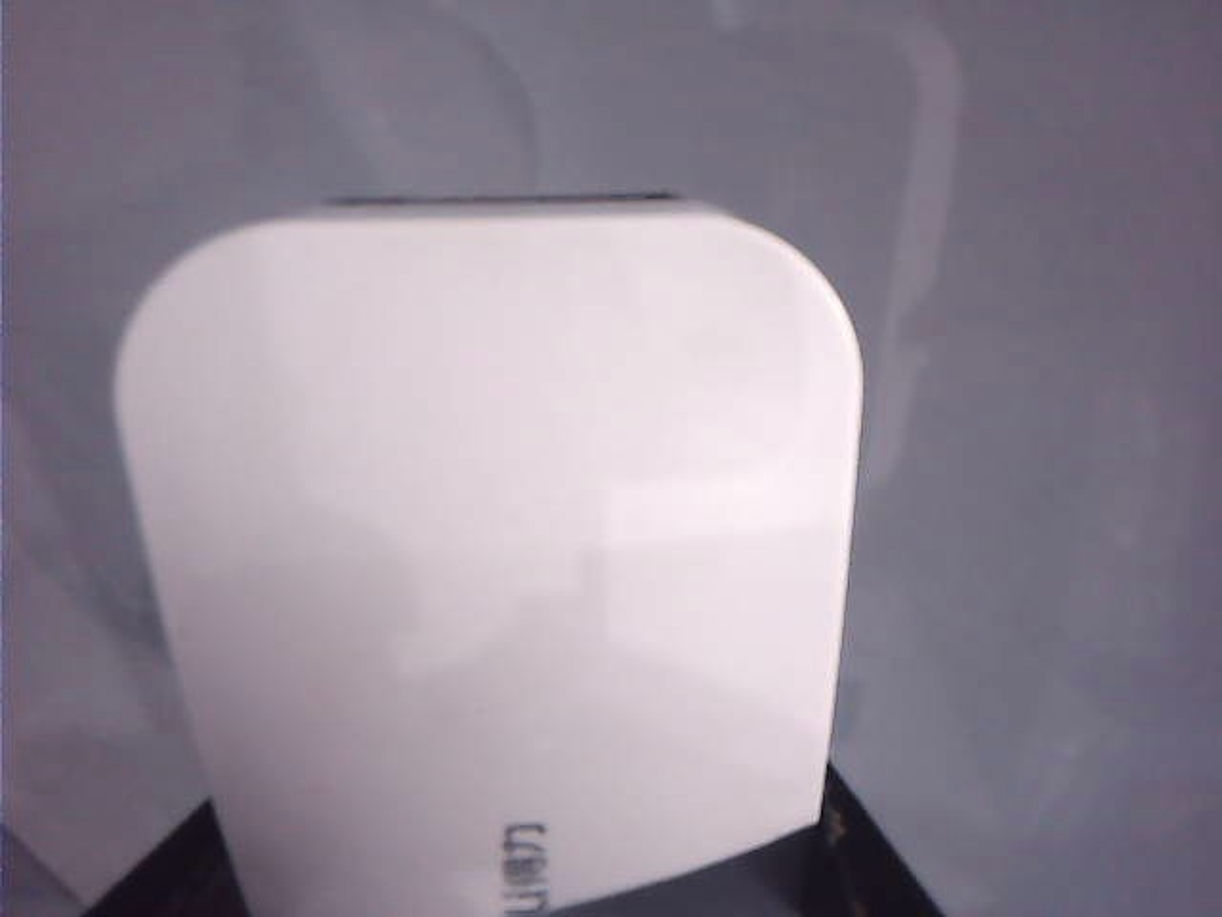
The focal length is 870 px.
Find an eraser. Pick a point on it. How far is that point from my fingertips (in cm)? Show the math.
Where the fingertips would meet: at (540, 794), depth: about 9.6 cm
Eraser: at (499, 518), depth: about 7.6 cm
Forward = object depth - fingertip depth = 7.6 - 9.6 = -2.0 cm
Right of the fingertips: about -0.2 cm
Down from the fingertips: about -3.2 cm
Straight-line distance = sqrt(forward^2 + right^2 + down^2) = sqrt((-2.0)^2 + (-0.2)^2 + (-3.2)^2) = 3.8 cm
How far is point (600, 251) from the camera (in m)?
0.069
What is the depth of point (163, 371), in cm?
6.9
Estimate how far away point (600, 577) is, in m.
0.079
